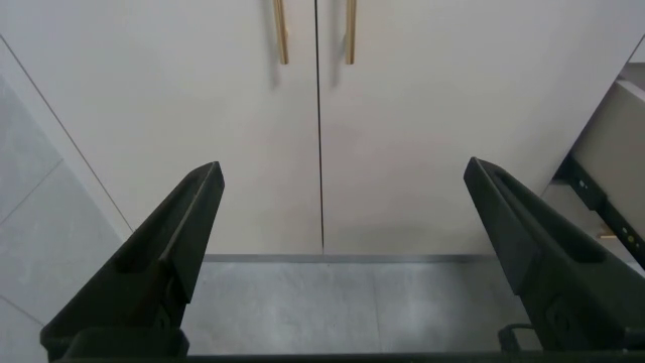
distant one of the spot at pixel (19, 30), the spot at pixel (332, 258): the spot at pixel (332, 258)
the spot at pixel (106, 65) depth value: 14.6 in
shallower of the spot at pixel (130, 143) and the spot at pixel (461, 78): the spot at pixel (461, 78)
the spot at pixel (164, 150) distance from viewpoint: 17.8 in
